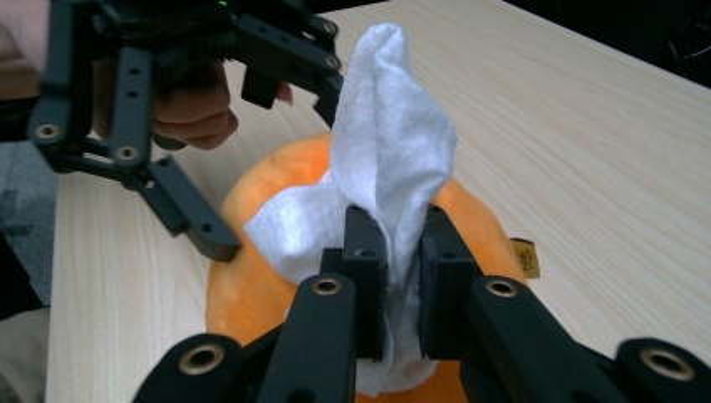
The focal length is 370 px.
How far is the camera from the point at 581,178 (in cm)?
28.5

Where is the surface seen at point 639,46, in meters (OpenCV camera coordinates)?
(0.971, -0.529, 1.234)

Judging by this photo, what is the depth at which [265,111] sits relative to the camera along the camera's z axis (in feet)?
1.154

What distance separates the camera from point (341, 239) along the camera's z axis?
91 mm

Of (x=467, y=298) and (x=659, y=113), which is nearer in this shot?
(x=467, y=298)

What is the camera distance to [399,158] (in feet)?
0.268

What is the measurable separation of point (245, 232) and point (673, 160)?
1.168ft

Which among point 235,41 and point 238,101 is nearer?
point 235,41

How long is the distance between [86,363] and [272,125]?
0.732ft

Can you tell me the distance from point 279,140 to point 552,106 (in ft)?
0.873

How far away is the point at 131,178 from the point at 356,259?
3.78 inches

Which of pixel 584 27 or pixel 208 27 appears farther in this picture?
pixel 584 27

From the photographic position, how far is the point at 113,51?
0.475ft

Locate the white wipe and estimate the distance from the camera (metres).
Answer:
[386, 158], 0.081 metres

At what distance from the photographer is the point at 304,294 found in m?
0.065

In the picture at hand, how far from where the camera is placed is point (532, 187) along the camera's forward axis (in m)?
0.279

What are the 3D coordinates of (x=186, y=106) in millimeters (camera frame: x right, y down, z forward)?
(-81, -46, 175)

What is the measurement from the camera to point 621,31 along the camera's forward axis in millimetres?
1237
